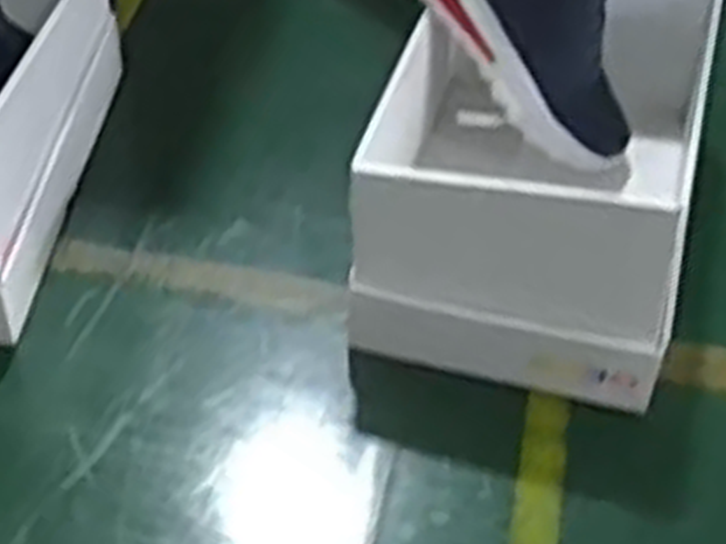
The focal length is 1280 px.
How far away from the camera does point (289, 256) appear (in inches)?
31.86

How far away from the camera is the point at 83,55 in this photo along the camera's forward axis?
83.5 cm

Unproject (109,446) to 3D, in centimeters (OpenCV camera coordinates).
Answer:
(-13.9, 9.6, 69.0)

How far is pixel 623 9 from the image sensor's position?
0.842 meters

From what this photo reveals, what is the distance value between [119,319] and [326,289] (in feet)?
0.415

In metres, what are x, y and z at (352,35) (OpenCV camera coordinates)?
(-0.009, -0.179, 0.981)

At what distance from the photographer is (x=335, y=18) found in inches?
39.50

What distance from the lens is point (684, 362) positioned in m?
0.746

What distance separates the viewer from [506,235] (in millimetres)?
820

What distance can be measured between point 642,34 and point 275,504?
0.393 m

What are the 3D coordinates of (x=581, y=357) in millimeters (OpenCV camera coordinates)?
(118, 47, 715)

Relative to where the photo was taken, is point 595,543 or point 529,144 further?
point 529,144

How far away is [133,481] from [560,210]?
1.047 feet

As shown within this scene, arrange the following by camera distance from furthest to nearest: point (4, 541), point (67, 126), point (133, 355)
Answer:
1. point (67, 126)
2. point (133, 355)
3. point (4, 541)

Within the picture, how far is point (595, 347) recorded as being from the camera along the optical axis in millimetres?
713

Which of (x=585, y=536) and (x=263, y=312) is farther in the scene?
(x=263, y=312)

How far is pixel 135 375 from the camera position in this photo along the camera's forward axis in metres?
0.724

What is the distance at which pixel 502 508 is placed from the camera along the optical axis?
674 millimetres

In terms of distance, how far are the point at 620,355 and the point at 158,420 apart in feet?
0.832

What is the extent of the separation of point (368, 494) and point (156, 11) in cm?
47.3

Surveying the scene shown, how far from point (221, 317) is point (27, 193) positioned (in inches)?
5.43

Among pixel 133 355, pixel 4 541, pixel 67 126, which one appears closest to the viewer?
pixel 4 541

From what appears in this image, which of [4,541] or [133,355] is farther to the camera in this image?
[133,355]
